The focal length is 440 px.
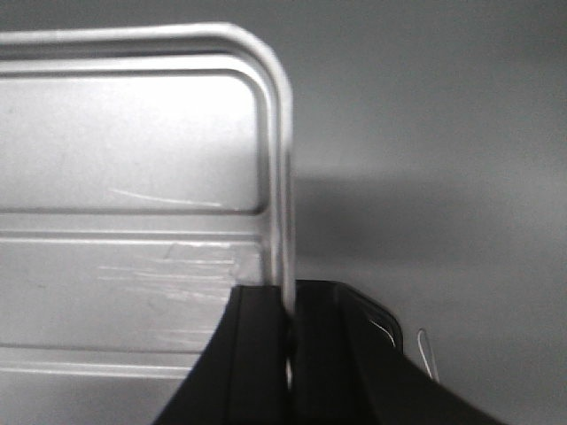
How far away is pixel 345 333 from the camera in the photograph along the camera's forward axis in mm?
89

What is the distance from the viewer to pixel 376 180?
0.96 metres

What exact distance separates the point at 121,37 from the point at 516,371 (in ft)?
3.72

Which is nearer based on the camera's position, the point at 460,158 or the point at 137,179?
the point at 137,179

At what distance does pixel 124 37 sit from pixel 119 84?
14mm

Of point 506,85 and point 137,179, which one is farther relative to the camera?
point 506,85

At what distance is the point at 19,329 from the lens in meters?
0.14

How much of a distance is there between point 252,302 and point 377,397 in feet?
0.14

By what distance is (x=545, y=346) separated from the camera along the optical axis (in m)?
0.98

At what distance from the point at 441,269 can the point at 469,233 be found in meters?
0.10

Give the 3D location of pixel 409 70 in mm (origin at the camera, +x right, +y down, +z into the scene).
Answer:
(275, -276, 953)

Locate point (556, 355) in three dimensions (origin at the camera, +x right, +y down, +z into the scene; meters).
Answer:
(0.609, 0.352, 0.977)

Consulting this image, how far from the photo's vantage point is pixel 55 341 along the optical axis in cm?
14.5

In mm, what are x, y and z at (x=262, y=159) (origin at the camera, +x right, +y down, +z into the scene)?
(-6, -11, 123)

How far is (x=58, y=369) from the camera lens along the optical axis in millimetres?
147

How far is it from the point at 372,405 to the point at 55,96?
0.384 feet

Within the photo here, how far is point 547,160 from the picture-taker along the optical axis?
0.95 m

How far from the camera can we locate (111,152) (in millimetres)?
129

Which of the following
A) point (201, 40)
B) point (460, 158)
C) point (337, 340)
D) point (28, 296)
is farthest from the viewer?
point (460, 158)

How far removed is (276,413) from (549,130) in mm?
1067

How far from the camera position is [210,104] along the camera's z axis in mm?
123

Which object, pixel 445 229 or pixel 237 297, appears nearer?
pixel 237 297

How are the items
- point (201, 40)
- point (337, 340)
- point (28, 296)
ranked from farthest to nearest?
point (28, 296) > point (201, 40) > point (337, 340)
